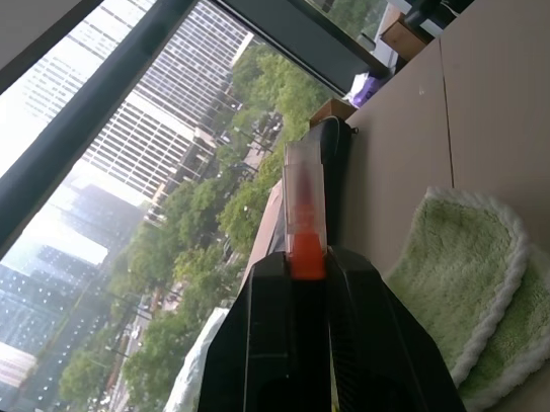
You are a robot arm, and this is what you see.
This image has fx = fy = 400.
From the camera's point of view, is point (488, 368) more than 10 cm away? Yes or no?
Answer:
yes
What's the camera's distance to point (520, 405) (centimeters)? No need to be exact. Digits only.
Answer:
18
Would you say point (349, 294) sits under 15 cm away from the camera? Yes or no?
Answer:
yes
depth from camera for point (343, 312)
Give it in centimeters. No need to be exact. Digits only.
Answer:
7
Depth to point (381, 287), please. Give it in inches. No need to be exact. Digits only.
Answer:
3
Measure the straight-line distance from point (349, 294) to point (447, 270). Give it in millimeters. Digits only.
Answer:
218
